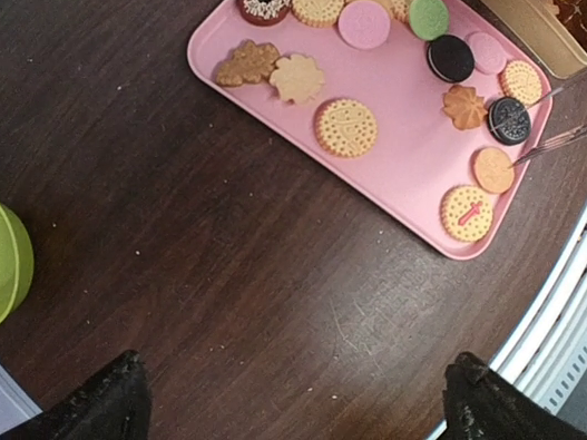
If you cut the picture in two and binned the half without the part of the pink tray located at (419, 158), which half, right or left, did you bin?
A) right B) left
-> B
If I flick the pink tray located at (419, 158) sideways toward whichever left-or-right border of the image is closest, does it go right or left?
A) right B) left
-> A
